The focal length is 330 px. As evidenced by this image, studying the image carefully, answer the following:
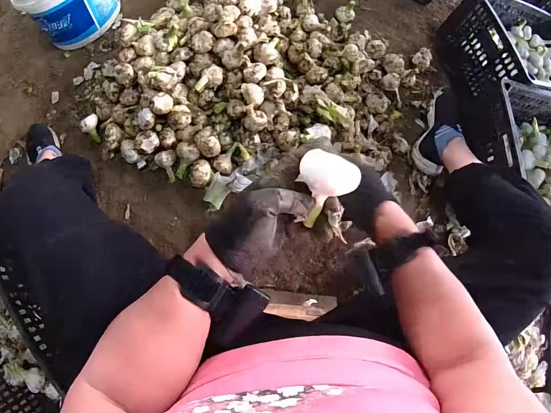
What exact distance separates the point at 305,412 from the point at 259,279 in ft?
1.543

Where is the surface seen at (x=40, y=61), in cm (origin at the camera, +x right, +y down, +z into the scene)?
(-64.4, -39.9, 65.3)

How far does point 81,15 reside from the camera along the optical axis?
1.896ft

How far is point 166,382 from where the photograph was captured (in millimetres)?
253

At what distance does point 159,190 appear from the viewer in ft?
2.150

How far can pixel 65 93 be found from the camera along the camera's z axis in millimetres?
652

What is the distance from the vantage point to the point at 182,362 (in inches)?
10.57

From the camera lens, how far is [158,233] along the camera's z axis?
2.110ft

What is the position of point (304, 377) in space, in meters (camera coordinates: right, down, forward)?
(0.022, 0.136, 0.235)

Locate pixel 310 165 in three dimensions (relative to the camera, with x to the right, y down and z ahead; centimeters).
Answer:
(3.3, -3.9, 30.9)

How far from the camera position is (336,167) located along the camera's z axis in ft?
1.017

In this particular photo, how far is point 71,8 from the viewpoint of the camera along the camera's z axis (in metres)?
0.536

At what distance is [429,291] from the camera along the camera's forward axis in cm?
31.0
